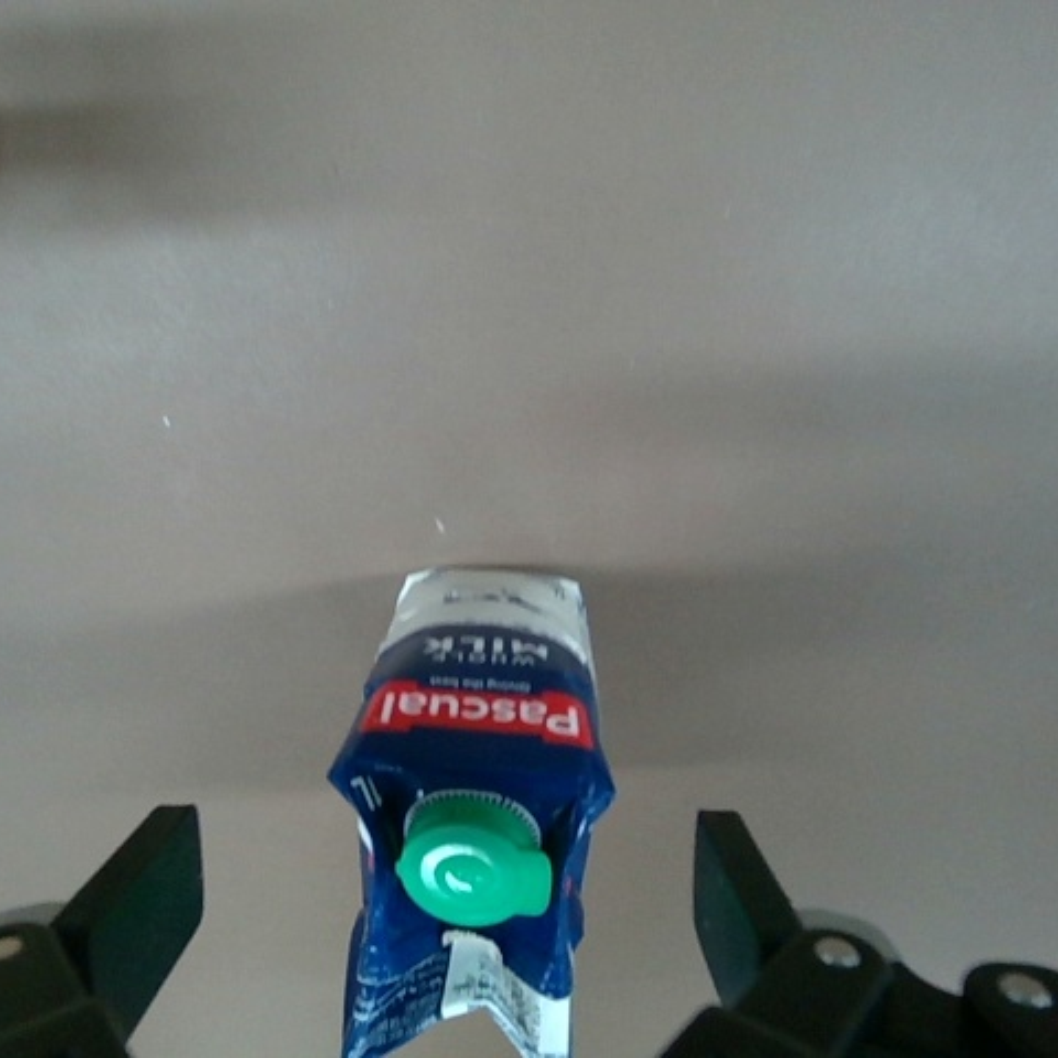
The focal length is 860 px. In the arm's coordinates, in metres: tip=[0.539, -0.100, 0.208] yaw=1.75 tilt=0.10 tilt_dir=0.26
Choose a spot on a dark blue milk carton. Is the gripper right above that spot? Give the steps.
Dark blue milk carton: pixel (472, 772)
Going straight down, the gripper lands at: (455, 777)
Error right in the image: about 0.004 m
Error up in the image: about 0.000 m
Image right, in the arm's axes = (cos(yaw), sin(yaw)) = (cos(1.75), sin(1.75)) = (-0.178, 0.984)
Image up, in the arm's axes = (-sin(yaw), cos(yaw)) = (-0.984, -0.178)
Move = error right * image right + error up * image up = 0.004 * (-0.178, 0.984) + 0.000 * (-0.984, -0.178) = (-0.001, 0.004) m
Target = tip + move = (0.539, -0.100) + (-0.001, 0.004) = (0.538, -0.096) m
Distance to move = sqrt((-0.001)^2 + 0.004^2) = 0.004 m
Lined up (within 0.02 m)? 0.004 < 0.02, so yes
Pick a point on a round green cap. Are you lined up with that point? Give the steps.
Round green cap: pixel (472, 865)
Going straight down, the gripper lands at: (455, 777)
Error right in the image: about 0.004 m
Error up in the image: about -0.017 m
Image right, in the arm's axes = (cos(yaw), sin(yaw)) = (cos(1.75), sin(1.75)) = (-0.178, 0.984)
Image up, in the arm's axes = (-sin(yaw), cos(yaw)) = (-0.984, -0.178)
Move = error right * image right + error up * image up = 0.004 * (-0.178, 0.984) + (-0.017) * (-0.984, -0.178) = (0.016, 0.007) m
Target = tip + move = (0.539, -0.100) + (0.016, 0.007) = (0.555, -0.093) m
Distance to move = sqrt(0.016^2 + 0.007^2) = 0.017 m
Lined up (within 0.02 m)? 0.017 < 0.02, so yes
